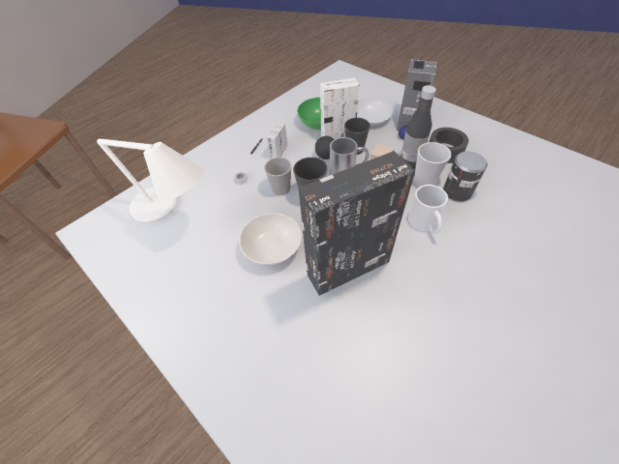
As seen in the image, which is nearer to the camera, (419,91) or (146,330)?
(146,330)

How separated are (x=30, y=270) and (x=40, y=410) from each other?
2.183 feet

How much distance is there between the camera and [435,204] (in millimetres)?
805

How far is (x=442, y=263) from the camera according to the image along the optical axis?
74.9 centimetres

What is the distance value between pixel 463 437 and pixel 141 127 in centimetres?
232.6

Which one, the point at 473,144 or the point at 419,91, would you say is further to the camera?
the point at 473,144

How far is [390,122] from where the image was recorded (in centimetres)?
106.8

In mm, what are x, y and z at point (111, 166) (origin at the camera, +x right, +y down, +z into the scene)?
(-1153, -381, 1926)

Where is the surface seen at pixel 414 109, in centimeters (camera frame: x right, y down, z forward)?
(30.8, -35.9, 96.9)

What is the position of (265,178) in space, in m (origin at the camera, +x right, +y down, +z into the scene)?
(-0.125, -0.152, 0.938)

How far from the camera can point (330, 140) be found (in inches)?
36.45

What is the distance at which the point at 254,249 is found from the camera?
78.5 cm

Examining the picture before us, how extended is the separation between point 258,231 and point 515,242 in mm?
610

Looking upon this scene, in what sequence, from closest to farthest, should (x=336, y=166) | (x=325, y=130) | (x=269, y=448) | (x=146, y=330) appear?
1. (x=269, y=448)
2. (x=146, y=330)
3. (x=336, y=166)
4. (x=325, y=130)

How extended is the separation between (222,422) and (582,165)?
3.597ft

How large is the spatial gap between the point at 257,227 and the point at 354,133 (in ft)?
1.228

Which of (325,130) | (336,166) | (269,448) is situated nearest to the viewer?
(269,448)

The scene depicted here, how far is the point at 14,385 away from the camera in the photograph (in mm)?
1218

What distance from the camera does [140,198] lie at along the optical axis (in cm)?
88.7

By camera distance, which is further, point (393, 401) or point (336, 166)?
point (336, 166)

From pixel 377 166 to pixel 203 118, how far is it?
1932 mm

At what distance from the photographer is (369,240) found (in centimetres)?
63.3

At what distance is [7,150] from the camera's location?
131.3 centimetres
